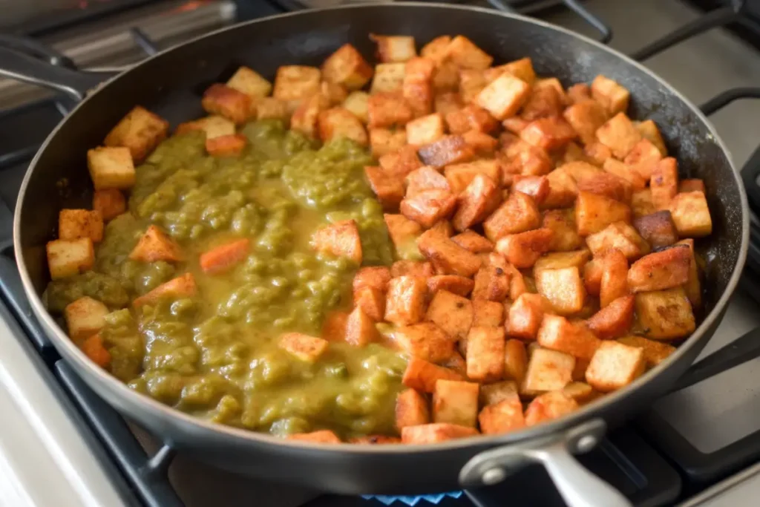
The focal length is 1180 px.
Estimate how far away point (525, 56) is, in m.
0.548
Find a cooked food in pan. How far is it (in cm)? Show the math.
Position in the image: (383, 249)
Endpoints: (50, 267), (706, 231)
Size in pixels = √((706 − 50)² + (267 − 231)²) = 657 px
Actual size ≈ 25.4 cm
Depth = focal length × actual size / size in pixels = 1180 × 25.4 / 657 = 45.6 cm
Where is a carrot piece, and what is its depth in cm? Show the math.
Position in the image: (224, 256)
Endpoints: (200, 268), (250, 243)
Size in pixels = √((250 − 200)² + (268 − 243)²) = 56 px
Actual size ≈ 2.1 cm
Depth = focal length × actual size / size in pixels = 1180 × 2.1 / 56 = 44.2 cm
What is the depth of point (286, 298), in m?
0.444
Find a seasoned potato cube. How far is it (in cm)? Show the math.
Position in the image: (436, 433)
Endpoints: (401, 436), (476, 430)
Size in pixels = √((476 − 401)² + (436 − 430)²) = 75 px
Actual size ≈ 2.5 cm
Depth = focal length × actual size / size in pixels = 1180 × 2.5 / 75 = 39.3 cm
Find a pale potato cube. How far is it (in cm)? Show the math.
Position in the image: (614, 367)
Endpoints: (586, 380), (643, 352)
Size in pixels = √((643 − 586)² + (380 − 352)²) = 64 px
Actual size ≈ 2.2 cm
Depth = focal length × actual size / size in pixels = 1180 × 2.2 / 64 = 40.6 cm
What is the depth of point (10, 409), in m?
0.409
